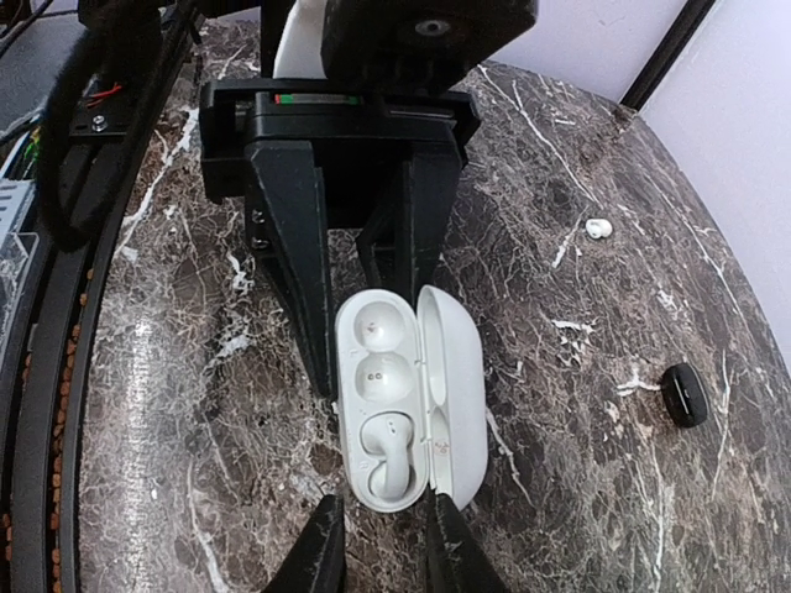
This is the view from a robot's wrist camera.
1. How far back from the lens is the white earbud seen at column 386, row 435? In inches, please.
roughly 5in
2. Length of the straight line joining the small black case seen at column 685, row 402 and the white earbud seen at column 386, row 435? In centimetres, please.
roughly 28cm
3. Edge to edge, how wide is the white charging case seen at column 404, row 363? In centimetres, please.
roughly 4cm
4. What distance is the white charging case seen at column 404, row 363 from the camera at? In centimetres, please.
roughly 12cm
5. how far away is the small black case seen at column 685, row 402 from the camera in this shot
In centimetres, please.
roughly 26cm
